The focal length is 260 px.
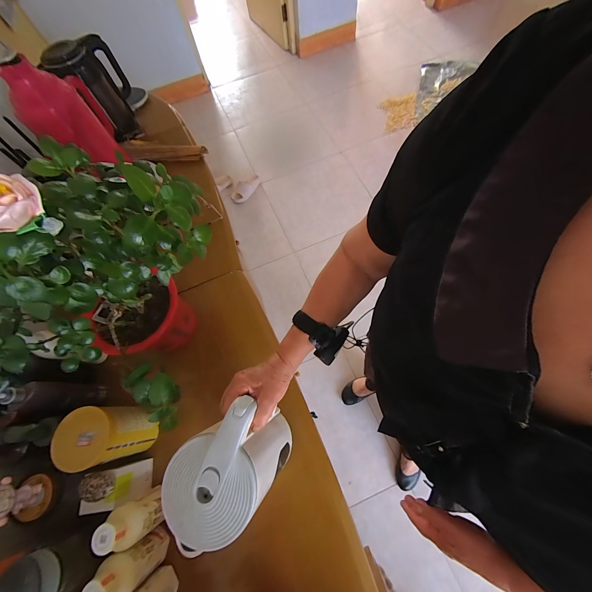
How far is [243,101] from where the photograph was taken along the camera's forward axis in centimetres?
198.5

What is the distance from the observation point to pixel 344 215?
1565 millimetres

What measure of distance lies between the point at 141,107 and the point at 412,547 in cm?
200.6

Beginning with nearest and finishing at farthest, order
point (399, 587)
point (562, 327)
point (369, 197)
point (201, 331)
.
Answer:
point (562, 327), point (201, 331), point (399, 587), point (369, 197)

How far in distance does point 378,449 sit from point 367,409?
0.160 meters

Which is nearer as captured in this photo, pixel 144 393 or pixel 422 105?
pixel 144 393

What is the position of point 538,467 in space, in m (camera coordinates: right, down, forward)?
(0.131, 0.093, 0.142)

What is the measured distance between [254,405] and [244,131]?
2.006 m

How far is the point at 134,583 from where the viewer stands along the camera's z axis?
415 millimetres

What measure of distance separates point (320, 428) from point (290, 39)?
284.9 centimetres

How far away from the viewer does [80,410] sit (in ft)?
1.542

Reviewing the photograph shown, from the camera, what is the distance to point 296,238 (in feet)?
5.029

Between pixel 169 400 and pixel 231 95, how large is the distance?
243.2 cm

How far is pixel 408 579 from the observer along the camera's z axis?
3.055ft

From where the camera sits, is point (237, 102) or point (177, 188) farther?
point (237, 102)

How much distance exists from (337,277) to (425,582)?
1.252 m

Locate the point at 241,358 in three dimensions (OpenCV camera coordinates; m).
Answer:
(-0.136, 0.156, 0.656)

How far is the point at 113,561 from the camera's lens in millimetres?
409

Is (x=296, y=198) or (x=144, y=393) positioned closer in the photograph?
(x=144, y=393)

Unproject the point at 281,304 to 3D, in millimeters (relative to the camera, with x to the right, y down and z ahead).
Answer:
(-75, 46, 1365)

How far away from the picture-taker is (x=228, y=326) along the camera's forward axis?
0.670 meters

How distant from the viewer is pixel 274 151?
69.89 inches

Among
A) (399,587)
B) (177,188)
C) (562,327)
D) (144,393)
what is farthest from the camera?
(399,587)
